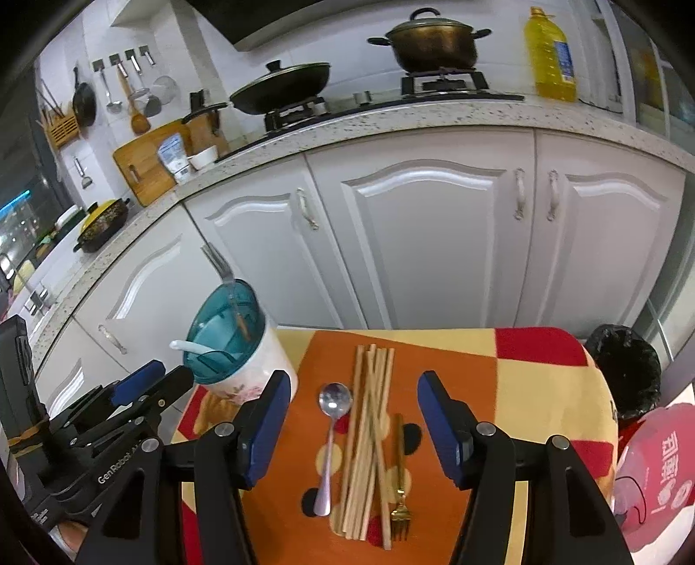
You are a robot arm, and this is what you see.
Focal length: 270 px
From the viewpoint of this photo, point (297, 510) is 22.8 cm away.
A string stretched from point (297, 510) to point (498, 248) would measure 58.0 cm.
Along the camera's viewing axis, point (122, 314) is 50.5 cm out.
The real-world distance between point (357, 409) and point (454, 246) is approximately 40.9 cm.
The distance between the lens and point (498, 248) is 50.0 cm.
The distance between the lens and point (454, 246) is 53.7 cm.
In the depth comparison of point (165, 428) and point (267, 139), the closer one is point (267, 139).
